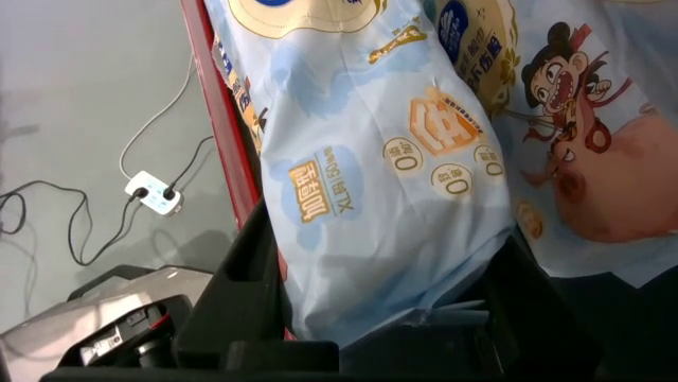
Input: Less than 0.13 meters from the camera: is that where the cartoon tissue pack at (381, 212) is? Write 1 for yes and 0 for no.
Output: 1
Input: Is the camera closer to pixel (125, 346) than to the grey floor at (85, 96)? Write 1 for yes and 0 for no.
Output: 1
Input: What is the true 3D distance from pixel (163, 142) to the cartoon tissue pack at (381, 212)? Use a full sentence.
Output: The distance of pixel (163, 142) from the cartoon tissue pack at (381, 212) is about 132.1 centimeters.
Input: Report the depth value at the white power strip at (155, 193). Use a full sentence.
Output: The white power strip at (155, 193) sits 116.7 centimeters from the camera.
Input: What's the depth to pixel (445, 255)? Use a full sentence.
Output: From where the picture was taken, pixel (445, 255) is about 8.2 centimeters away.
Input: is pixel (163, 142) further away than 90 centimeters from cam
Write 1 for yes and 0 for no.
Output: 1
